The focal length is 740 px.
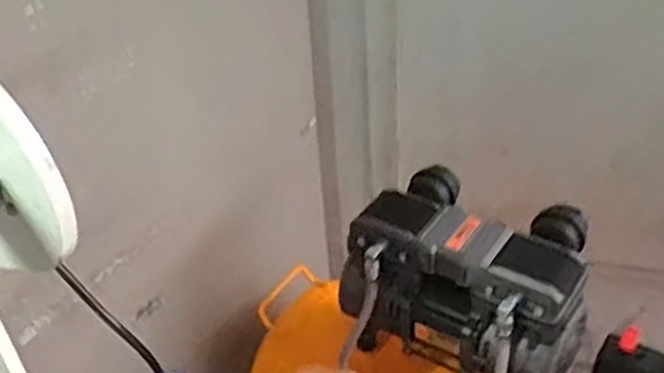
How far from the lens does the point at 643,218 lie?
49.19 inches

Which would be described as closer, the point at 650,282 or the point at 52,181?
the point at 52,181

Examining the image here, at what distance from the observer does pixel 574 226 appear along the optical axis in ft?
2.79

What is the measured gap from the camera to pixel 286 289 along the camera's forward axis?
1135 millimetres

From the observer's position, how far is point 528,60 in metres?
1.11

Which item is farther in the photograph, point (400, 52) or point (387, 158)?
point (387, 158)

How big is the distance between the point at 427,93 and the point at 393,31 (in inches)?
5.06

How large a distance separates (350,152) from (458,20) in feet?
1.00

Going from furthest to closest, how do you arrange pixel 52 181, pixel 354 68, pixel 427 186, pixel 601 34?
1. pixel 354 68
2. pixel 601 34
3. pixel 427 186
4. pixel 52 181

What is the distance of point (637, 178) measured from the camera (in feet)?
3.99

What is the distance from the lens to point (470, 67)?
3.883ft

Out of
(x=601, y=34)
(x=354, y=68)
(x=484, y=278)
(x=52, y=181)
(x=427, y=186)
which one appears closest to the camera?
(x=52, y=181)

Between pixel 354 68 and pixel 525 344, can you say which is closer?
pixel 525 344

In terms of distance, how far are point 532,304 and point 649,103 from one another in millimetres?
503

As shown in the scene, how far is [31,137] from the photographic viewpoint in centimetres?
31.5

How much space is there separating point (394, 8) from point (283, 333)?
0.52 meters

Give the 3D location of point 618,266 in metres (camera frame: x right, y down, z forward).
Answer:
(0.505, 0.140, 1.293)

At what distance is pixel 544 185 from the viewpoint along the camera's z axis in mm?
1244

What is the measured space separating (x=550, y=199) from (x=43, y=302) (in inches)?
32.28

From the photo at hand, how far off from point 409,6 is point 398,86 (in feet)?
0.50

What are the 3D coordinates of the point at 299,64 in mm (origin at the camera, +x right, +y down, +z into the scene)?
(-51, -191, 1167)

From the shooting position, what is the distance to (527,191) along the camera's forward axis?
1251 mm

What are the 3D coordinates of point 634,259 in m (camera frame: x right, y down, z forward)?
(0.526, 0.127, 1.278)
